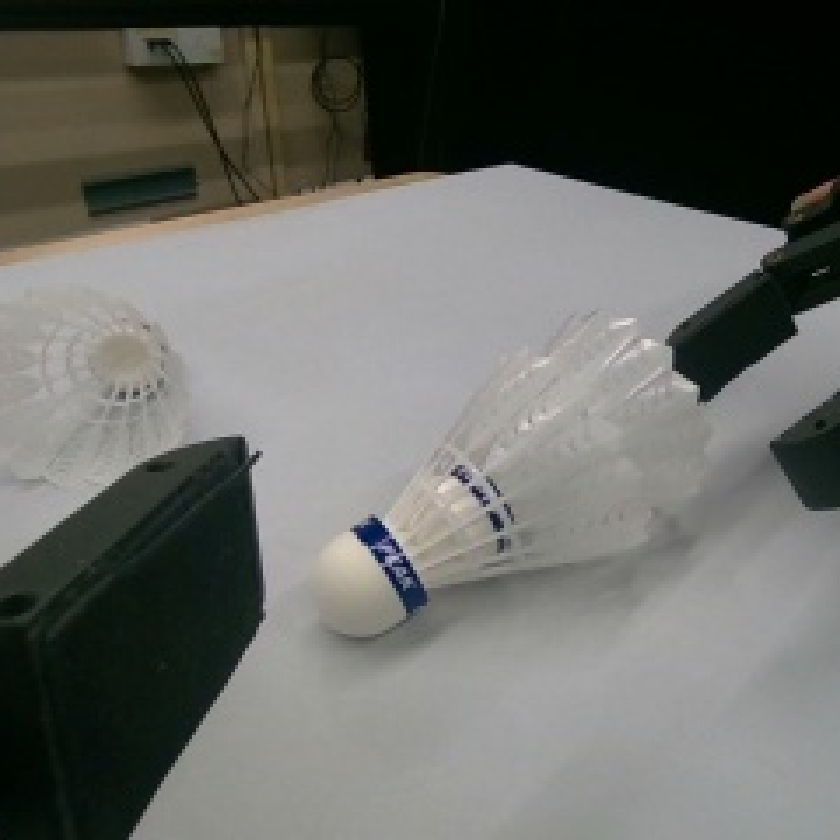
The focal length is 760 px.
the blue-banded cork at (372,575) grip opening	27 mm
